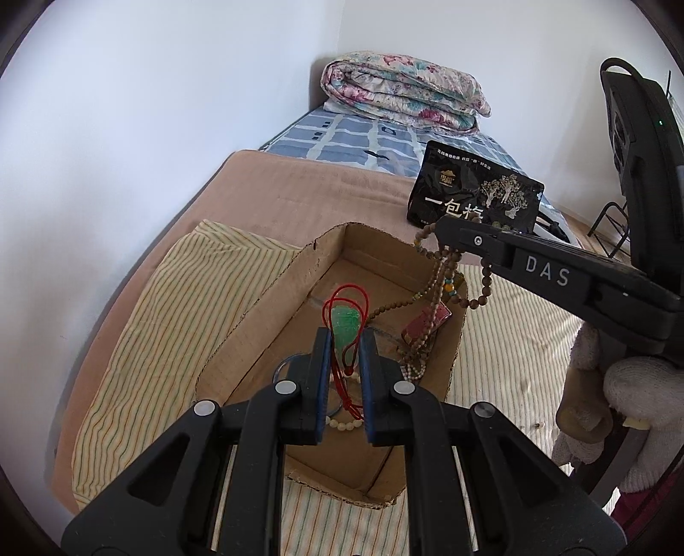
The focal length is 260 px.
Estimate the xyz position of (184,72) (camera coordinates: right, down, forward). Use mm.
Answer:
(-251, -312, 270)

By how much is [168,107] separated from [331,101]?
0.862 m

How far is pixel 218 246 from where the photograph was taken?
1.112 feet

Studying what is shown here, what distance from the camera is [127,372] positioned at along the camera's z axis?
0.199 meters

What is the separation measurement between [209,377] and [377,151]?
685 mm

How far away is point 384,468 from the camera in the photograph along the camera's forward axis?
18.0cm

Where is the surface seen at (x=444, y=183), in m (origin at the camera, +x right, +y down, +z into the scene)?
(0.167, -0.142, 0.395)

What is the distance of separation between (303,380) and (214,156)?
0.528m

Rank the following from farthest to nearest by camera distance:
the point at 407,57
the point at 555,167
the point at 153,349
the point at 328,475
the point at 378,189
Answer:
the point at 555,167 → the point at 407,57 → the point at 378,189 → the point at 153,349 → the point at 328,475

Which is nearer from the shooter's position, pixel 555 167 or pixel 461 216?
pixel 461 216

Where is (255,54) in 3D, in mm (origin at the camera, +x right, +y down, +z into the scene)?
(-207, -506, 438)

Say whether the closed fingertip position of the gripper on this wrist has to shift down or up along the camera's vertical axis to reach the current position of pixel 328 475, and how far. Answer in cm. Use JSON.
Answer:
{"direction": "down", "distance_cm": 14.2}

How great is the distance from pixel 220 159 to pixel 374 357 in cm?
54.5

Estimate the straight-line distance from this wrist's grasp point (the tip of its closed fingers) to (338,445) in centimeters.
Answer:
13.7

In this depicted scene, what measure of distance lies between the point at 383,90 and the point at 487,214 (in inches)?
32.39

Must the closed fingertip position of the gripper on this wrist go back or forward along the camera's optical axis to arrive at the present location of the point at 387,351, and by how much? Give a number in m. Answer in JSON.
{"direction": "forward", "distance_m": 0.137}

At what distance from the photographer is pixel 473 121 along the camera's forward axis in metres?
0.925

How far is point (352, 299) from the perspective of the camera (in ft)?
1.000

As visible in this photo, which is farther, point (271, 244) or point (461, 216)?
point (461, 216)

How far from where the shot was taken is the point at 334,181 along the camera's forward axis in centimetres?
51.3

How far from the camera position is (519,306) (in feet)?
1.120

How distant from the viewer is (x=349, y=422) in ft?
0.688

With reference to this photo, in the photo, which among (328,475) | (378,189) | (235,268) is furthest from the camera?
(378,189)

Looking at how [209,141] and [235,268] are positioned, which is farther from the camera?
[209,141]

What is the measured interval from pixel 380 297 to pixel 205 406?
266 millimetres

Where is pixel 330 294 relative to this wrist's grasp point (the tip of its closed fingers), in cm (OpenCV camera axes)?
(-1.5, -0.7, 17.6)

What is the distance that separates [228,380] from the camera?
20.4 centimetres
